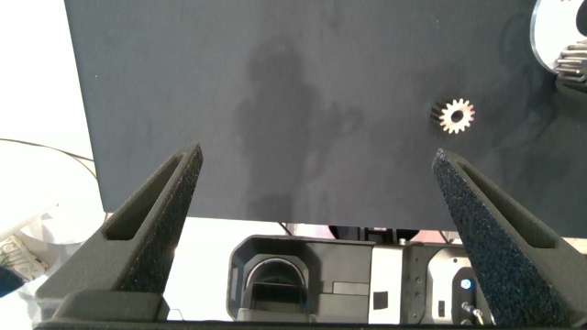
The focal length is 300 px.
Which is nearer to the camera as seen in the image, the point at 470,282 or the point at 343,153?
the point at 343,153

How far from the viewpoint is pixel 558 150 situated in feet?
1.303

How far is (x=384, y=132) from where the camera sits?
38.3cm

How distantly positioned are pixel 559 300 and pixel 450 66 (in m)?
0.350

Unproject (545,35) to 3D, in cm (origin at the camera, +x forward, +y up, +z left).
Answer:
(33.8, 14.8, -28.8)

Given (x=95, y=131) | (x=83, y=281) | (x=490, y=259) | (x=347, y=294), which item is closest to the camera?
(x=83, y=281)

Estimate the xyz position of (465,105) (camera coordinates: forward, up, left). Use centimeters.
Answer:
(34.8, 6.9, -20.3)

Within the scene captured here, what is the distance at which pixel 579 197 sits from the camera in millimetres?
424

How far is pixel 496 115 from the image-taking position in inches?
14.86

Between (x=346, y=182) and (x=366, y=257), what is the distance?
6.33 inches

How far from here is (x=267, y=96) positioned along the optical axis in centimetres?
36.3

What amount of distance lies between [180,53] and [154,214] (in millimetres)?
309

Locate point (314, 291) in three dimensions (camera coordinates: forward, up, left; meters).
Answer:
(0.485, -0.208, -0.034)

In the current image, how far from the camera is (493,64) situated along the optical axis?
0.355 metres

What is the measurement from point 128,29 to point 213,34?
0.095 m

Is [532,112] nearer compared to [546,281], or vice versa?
[546,281]

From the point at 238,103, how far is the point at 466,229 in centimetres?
30.8

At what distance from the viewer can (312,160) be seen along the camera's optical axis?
39.5cm

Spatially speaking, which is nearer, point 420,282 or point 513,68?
point 513,68

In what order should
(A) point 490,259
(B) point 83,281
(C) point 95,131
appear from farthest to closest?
(C) point 95,131, (A) point 490,259, (B) point 83,281

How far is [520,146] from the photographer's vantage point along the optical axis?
0.394 metres

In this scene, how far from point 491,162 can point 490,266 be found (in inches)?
14.88

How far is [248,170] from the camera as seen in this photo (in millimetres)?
398
